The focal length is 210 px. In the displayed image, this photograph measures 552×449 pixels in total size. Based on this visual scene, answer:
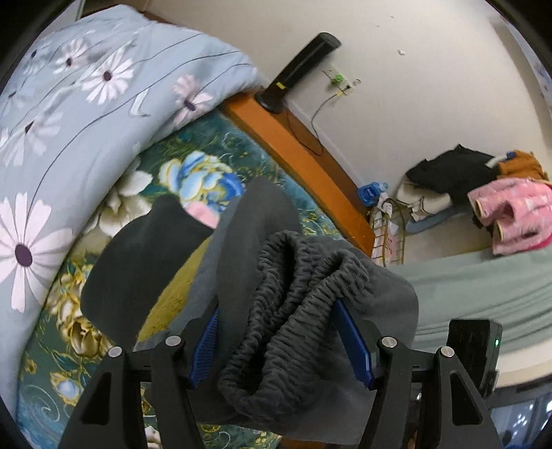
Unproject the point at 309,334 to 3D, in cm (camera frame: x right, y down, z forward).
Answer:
(1.6, 4.8, 10.0)

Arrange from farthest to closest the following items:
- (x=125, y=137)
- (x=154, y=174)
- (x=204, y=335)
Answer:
(x=154, y=174) > (x=125, y=137) > (x=204, y=335)

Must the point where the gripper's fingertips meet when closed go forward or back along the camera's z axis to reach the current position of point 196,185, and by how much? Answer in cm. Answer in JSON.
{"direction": "forward", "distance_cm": 26.8}

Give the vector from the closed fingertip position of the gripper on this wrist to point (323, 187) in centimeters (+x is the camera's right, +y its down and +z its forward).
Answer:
(13.6, -19.7, 49.4)

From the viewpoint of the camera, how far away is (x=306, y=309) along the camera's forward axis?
0.100 metres

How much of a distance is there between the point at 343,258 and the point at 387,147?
1481 mm

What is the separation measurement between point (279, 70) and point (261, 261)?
1466 mm

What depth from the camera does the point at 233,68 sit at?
38.3 cm

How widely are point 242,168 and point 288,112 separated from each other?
112.7 cm

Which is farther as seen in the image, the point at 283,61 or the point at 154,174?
the point at 283,61

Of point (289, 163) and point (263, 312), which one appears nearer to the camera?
point (263, 312)

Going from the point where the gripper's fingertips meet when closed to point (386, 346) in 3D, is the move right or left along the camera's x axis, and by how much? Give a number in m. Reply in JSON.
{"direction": "right", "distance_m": 0.041}

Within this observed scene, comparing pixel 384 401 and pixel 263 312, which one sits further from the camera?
pixel 263 312

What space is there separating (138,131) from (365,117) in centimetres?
133.1

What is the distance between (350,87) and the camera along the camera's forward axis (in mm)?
1003

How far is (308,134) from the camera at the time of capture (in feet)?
4.554

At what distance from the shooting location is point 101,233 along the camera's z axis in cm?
26.7

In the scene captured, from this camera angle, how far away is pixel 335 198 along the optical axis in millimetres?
648

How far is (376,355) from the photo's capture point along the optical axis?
6.5 cm

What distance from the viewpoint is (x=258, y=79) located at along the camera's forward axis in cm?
45.7

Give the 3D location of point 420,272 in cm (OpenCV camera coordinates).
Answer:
(75.1, 16.5, 94.2)

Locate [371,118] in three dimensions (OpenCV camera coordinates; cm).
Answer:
(59.9, -79.2, 112.0)

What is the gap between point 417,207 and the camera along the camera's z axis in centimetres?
132.8

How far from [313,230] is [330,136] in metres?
1.120

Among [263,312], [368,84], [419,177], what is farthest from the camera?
[419,177]

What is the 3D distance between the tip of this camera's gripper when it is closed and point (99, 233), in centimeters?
33.7

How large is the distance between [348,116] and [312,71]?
0.388 meters
